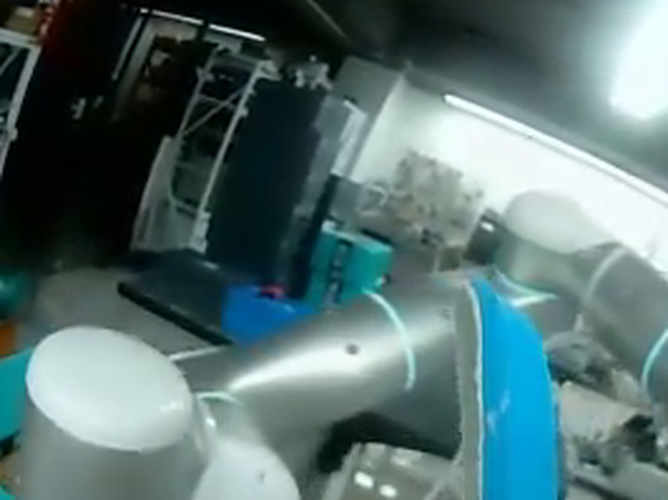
**How far is the spot at (149, 8) from where the picture was taken in m?**
Approx. 4.45 metres

**How far is the spot at (546, 1) from where the picture was taken in m?**
Approx. 3.65 metres

**How far is the spot at (531, 126) from where the picture was taken in m?**
Approx. 5.31 metres

**How far is the spot at (224, 126) from where the picture was taken in m?**
Approx. 4.53 metres

**How far is the spot at (207, 41) from where the picture was taken in m?**
Approx. 4.70 metres

